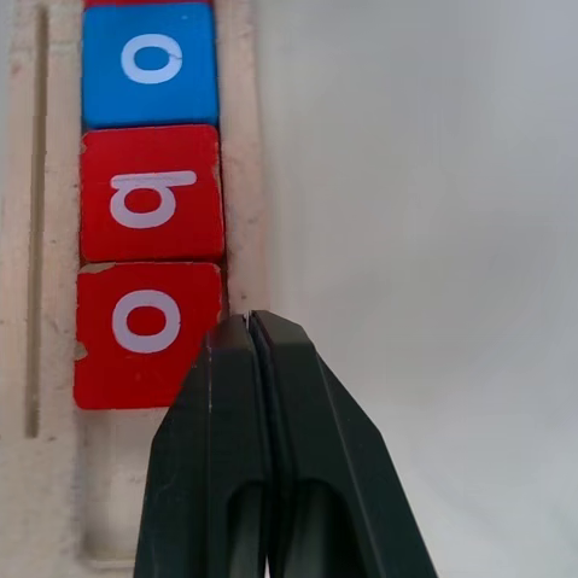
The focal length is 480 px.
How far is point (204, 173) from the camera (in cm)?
10.8
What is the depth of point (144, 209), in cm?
10.6
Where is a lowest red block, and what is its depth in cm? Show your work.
Position in the image: (144, 314)
Edge pixels: (147, 263), (147, 407)
Span in the image = 407 − 263 = 144 px
True span ≈ 3.0 cm
Distance = focal length × true span / span in the image = 480 × 3.0 / 144 = 10.0 cm
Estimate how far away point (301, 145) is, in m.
0.120
